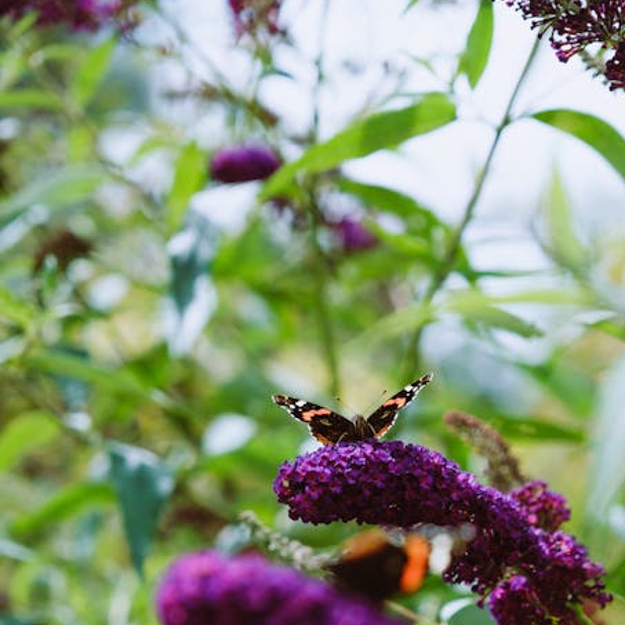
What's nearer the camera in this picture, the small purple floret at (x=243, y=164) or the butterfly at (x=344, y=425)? the butterfly
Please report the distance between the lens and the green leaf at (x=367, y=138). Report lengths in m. roughly 0.589 m
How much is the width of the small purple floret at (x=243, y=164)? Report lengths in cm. roughly 1.8 cm
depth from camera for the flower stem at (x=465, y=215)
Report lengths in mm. roughly 660 mm
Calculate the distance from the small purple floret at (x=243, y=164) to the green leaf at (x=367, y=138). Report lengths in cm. roughly 19.5 cm
